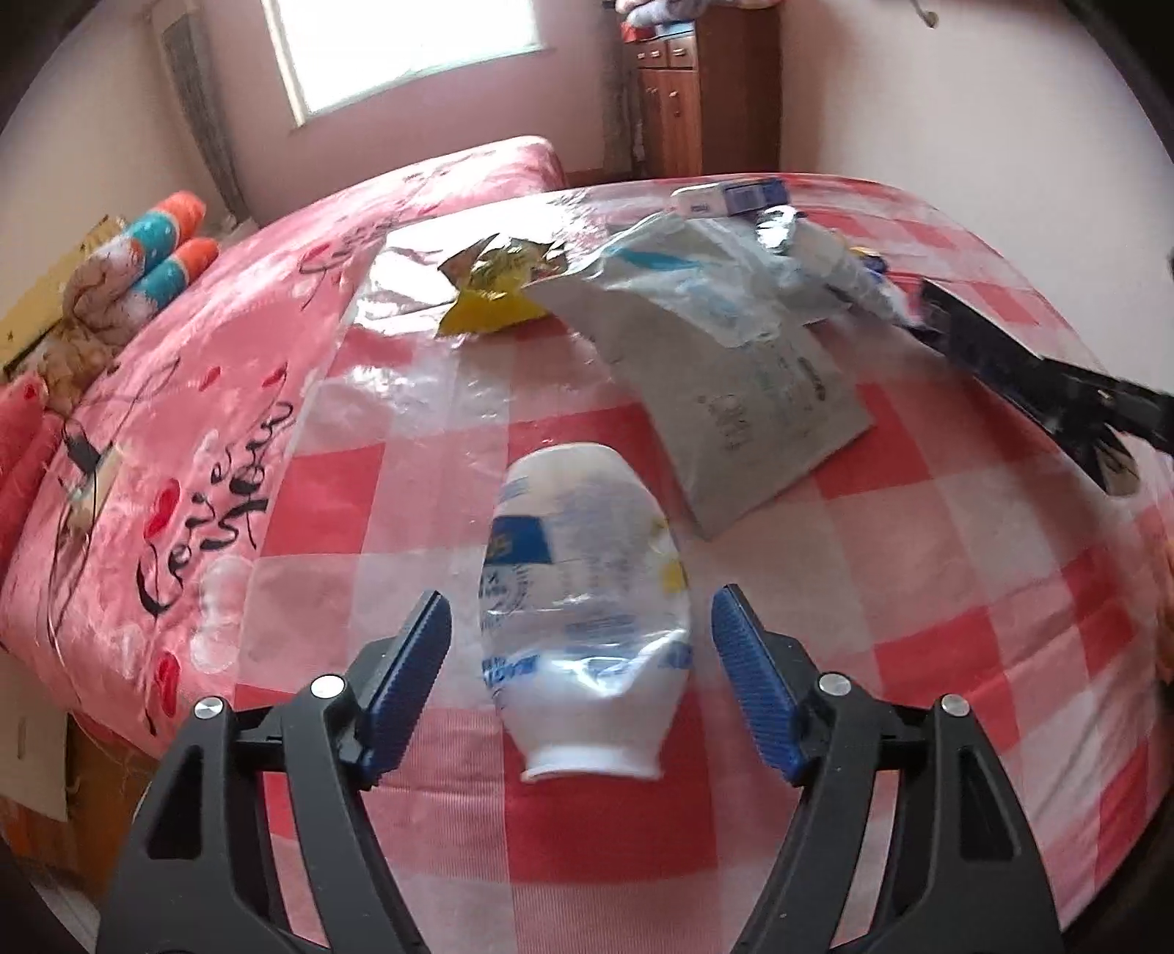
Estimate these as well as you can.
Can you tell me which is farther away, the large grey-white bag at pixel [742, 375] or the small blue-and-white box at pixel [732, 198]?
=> small blue-and-white box
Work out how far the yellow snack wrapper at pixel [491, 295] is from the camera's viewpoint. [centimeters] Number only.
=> 20.7
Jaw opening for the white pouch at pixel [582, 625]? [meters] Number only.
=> 0.055
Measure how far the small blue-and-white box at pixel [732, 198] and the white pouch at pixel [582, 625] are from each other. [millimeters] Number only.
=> 279
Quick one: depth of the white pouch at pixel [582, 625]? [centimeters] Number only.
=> 10.5
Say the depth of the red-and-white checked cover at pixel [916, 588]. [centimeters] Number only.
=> 11.8
